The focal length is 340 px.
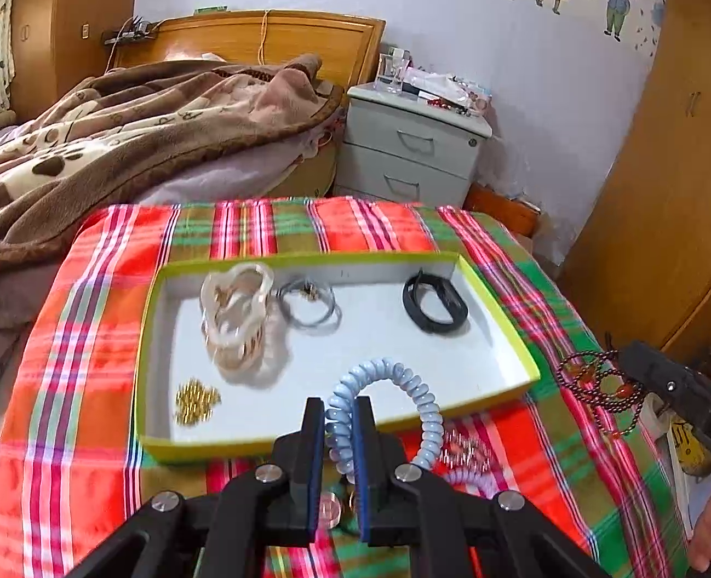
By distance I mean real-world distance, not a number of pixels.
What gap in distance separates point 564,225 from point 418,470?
1.544 meters

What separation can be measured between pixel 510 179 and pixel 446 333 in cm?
110.1

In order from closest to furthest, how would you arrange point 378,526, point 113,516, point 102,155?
point 378,526, point 113,516, point 102,155

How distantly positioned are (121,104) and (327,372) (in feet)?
3.549

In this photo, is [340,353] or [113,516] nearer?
[113,516]

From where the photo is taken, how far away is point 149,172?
427 mm

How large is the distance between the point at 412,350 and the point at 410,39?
4.316 ft

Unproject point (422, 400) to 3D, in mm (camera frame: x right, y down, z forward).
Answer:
(29, 46, 135)

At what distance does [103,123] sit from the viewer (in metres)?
0.655

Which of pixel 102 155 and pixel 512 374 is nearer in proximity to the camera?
pixel 512 374

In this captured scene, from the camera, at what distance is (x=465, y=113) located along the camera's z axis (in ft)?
2.823

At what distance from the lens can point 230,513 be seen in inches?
2.28

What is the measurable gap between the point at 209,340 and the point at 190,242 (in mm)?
160

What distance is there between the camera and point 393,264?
1.017 ft

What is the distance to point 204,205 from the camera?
361mm

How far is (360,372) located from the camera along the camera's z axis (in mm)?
127

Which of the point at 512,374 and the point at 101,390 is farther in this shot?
the point at 512,374

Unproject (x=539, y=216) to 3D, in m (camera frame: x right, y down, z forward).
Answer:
(0.709, -0.291, 1.146)

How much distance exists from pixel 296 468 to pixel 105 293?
0.866 ft

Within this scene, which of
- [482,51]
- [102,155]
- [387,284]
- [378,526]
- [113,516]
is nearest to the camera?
[378,526]

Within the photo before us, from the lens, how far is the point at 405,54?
1057mm

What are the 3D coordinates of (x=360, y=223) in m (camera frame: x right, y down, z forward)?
(0.006, -0.073, 0.375)

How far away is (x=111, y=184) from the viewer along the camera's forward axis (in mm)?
386
